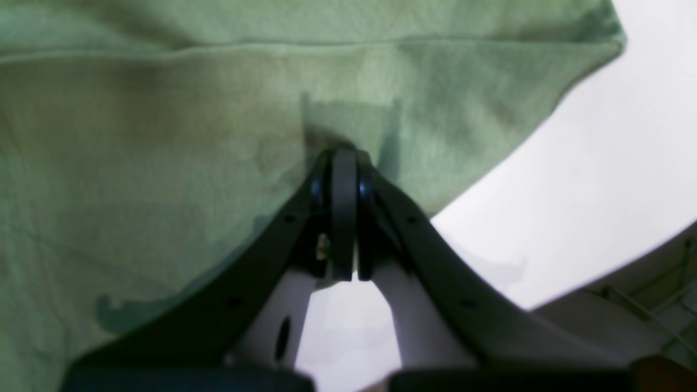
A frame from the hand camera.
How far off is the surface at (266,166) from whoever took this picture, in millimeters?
113 millimeters.
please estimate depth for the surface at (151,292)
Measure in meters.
0.122 meters.
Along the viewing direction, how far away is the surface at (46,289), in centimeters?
11.3 centimeters.
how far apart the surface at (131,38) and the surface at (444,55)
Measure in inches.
4.0 inches.
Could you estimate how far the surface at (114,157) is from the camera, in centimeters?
10.0 centimeters.
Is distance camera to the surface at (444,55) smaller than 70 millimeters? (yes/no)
No.
